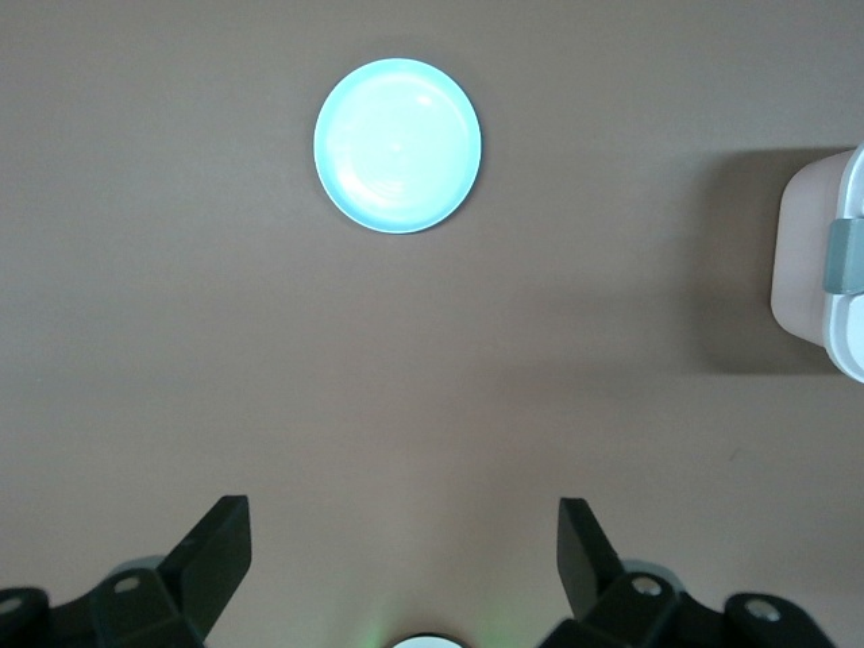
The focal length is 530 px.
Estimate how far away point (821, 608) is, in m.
0.676
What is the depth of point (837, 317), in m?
0.461
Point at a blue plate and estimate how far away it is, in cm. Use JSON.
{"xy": [397, 128], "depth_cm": 58.3}
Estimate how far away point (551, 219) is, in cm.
60.0
